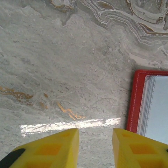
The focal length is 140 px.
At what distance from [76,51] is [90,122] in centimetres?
7.2

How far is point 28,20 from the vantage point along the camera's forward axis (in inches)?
4.27

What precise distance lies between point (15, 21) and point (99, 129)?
124mm

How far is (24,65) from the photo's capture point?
0.11 metres

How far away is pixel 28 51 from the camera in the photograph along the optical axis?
0.11m

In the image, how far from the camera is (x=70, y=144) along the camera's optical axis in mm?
68

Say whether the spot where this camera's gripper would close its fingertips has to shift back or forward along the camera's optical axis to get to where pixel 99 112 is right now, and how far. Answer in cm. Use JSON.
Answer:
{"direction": "forward", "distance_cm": 5.0}

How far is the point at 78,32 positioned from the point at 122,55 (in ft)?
0.16

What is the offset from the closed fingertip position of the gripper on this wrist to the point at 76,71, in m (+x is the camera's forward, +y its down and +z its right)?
(0.035, -0.046, -0.015)

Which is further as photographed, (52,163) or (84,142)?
(84,142)

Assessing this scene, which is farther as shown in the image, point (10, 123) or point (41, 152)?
point (10, 123)

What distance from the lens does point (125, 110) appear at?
15.2 centimetres

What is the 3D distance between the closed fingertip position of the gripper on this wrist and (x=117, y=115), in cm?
6.5

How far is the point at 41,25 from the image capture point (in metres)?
0.11

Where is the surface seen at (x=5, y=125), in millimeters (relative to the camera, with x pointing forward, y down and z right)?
(119, 35, -66)

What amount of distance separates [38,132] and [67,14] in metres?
0.11

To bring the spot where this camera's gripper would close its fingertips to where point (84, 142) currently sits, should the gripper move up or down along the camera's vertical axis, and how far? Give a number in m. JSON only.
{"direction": "down", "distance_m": 0.026}

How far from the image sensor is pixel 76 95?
0.13 metres

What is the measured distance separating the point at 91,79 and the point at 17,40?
70mm

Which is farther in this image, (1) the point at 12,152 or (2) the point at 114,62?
(2) the point at 114,62

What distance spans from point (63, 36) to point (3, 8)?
0.150 feet

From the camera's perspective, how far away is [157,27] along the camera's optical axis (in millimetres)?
142

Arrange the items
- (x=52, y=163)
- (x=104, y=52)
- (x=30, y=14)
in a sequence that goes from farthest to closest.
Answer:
(x=104, y=52)
(x=30, y=14)
(x=52, y=163)

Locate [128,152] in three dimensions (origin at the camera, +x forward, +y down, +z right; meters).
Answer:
(0.059, 0.030, 0.020)

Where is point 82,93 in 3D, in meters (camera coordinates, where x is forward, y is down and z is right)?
(0.133, 0.009, -0.001)

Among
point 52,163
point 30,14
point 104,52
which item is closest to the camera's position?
point 52,163

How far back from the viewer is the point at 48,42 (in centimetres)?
11.6
